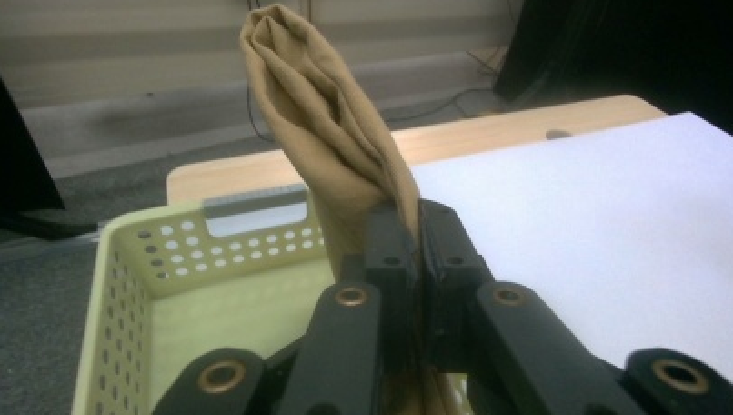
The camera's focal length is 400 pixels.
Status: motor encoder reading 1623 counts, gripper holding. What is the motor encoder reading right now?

The motor encoder reads 1623 counts.

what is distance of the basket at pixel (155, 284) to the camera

31.6 centimeters.

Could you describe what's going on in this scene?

A dark gripper is pinching a folded piece of tan fabric and holding it upright. Behind it are a light green plastic basket and a wooden table with a white surface on top. The background shows a grey floor, a pale wall and some dark cables.

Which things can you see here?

Gripper, tan fabric, green basket, table, white sheet, cables

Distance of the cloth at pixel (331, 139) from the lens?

11.9 centimeters.

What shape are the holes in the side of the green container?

Round or oval

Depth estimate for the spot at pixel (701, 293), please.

37.8 centimeters.

